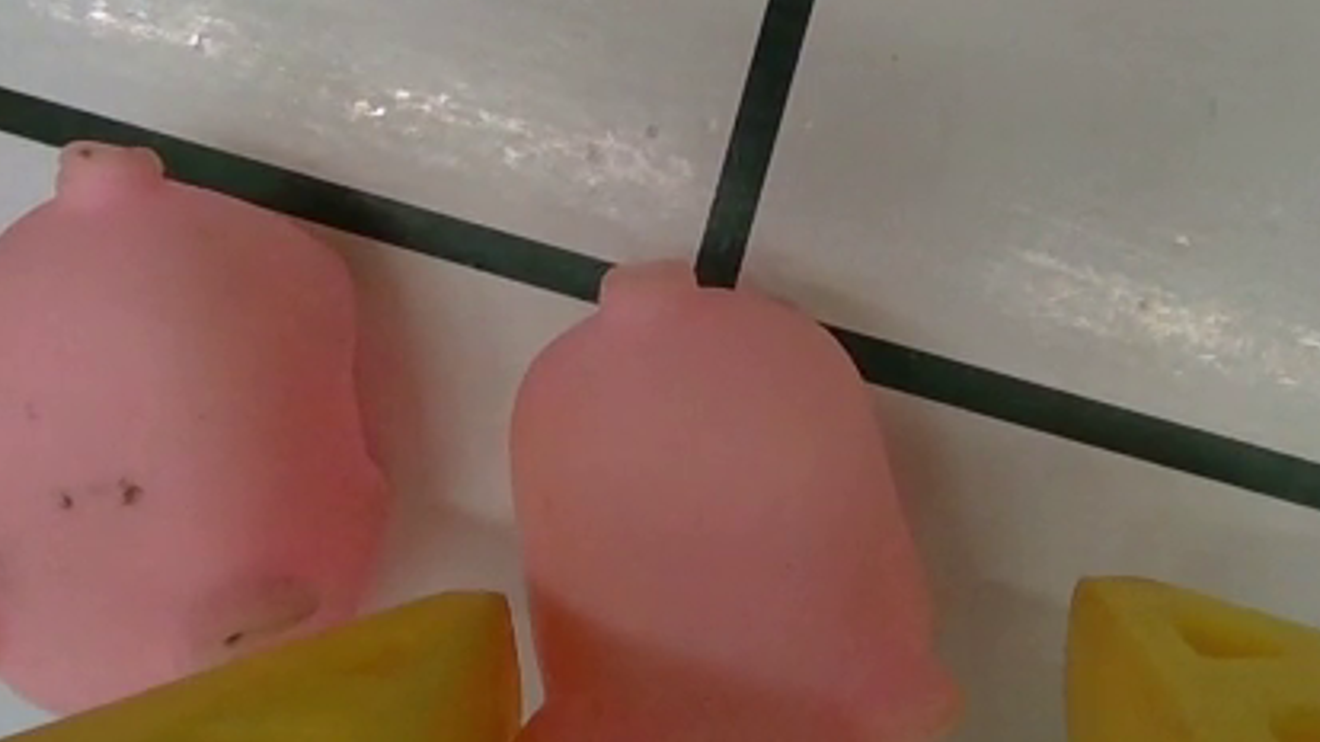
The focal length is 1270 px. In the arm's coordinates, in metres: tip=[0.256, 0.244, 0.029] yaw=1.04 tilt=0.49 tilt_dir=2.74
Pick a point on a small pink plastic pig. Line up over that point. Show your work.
Small pink plastic pig: pixel (167, 484)
Going straight down, the gripper lands at: (787, 652)
Error right in the picture ≈ -0.044 m
Error up in the picture ≈ 0.014 m
Picture right, in the arm's axes = (cos(yaw), sin(yaw)) = (cos(1.04), sin(1.04)) = (0.506, 0.862)
Picture up, in the arm's axes = (-sin(yaw), cos(yaw)) = (-0.862, 0.506)
Move = error right * picture right + error up * picture up = -0.044 * (0.506, 0.862) + 0.014 * (-0.862, 0.506) = (-0.034, -0.031) m
New position = tip + move = (0.256, 0.244) + (-0.034, -0.031) = (0.222, 0.213) m
Length of the move = sqrt((-0.034)^2 + (-0.031)^2) = 0.046 m
Lined up before the move (within 0.02 m)? 0.046 >= 0.02, so no
